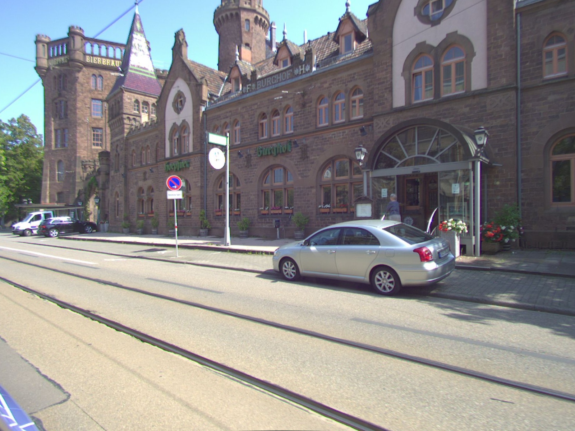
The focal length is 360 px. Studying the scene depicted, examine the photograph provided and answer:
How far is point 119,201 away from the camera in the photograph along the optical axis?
98.4 ft

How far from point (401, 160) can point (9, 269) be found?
46.8 ft

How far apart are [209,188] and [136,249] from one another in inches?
237

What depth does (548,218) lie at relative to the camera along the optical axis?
11.6 meters

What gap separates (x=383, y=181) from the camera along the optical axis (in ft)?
48.3

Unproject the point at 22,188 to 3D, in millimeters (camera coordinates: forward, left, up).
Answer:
(63974, 47755, 4773)

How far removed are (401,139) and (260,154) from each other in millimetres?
9036

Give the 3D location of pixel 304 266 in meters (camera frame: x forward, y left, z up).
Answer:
(8.89, -0.41, -1.23)

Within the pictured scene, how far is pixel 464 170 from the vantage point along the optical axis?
11.1 m

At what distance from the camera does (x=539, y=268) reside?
8.60 metres

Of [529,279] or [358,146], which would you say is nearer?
[529,279]

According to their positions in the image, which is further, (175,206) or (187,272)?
(175,206)

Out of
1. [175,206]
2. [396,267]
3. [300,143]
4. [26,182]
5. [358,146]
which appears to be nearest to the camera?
[396,267]

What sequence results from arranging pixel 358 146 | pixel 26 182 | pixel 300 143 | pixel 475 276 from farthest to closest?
pixel 26 182, pixel 300 143, pixel 358 146, pixel 475 276

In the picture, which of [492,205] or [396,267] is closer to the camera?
[396,267]

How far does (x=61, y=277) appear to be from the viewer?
9.63m

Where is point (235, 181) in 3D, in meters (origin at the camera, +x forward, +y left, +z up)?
(21.64, 3.12, 2.03)

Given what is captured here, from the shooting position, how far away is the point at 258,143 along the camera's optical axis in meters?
19.8

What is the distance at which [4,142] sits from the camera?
63012 millimetres

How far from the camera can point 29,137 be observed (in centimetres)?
6605

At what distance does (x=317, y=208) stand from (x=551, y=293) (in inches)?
445

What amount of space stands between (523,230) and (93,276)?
13.4 meters

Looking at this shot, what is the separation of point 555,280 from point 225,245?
39.3 ft
